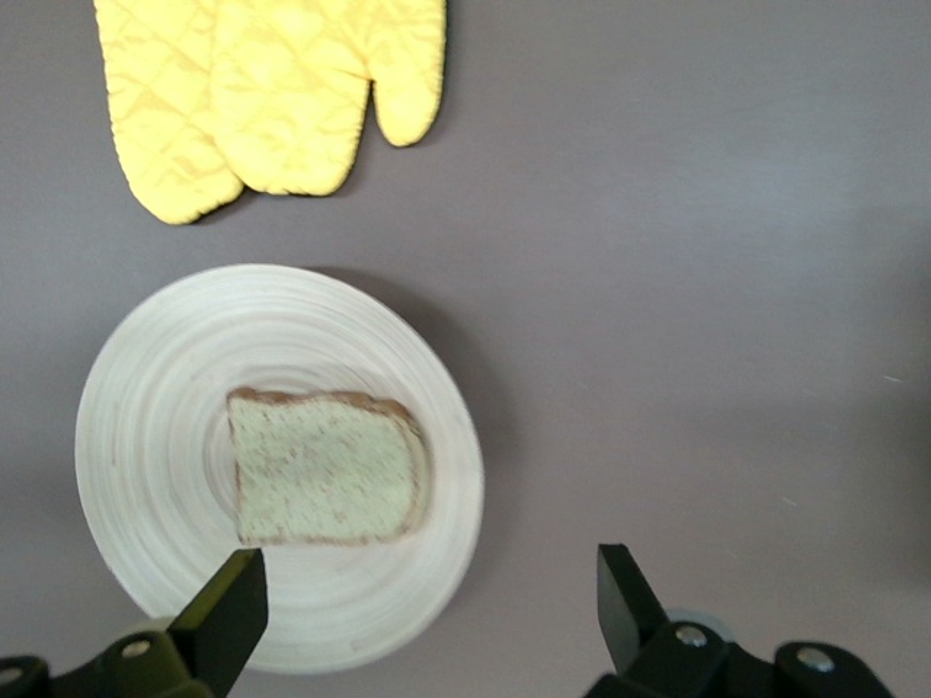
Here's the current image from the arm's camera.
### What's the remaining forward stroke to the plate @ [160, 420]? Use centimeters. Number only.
25.4

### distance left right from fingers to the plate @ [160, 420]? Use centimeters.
left 21.6

